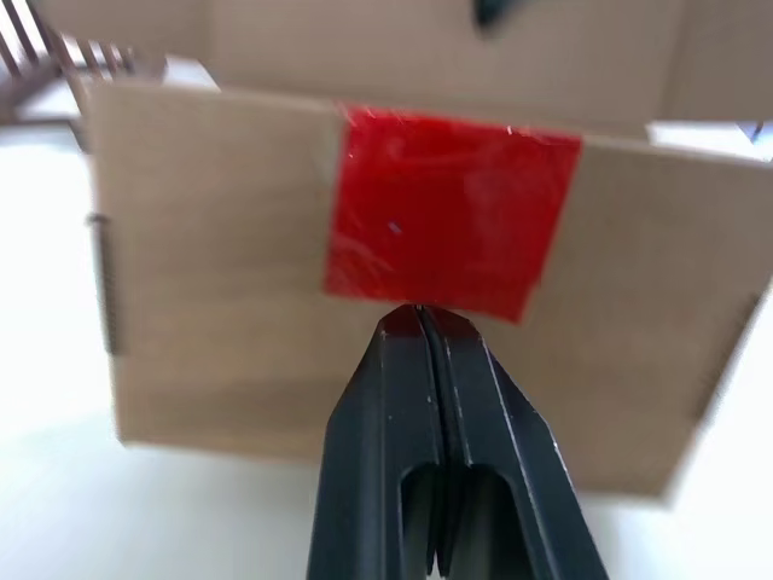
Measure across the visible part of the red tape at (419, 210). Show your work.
Real size ≈ 4.3 cm
Endpoints: (335, 197), (556, 231)
Apparent size = √((556 − 335)² + (231 − 197)²) = 224 px
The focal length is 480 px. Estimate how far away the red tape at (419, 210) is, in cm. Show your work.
Distance from the camera = focal length × real size / apparent size = 480 × 4.3 / 224 = 9.2 cm
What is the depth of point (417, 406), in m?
0.063
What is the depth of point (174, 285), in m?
0.097
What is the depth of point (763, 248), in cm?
9.3
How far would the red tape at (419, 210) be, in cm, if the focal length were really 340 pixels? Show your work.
Distance from the camera = focal length × real size / apparent size = 340 × 4.3 / 224 = 6.5 cm
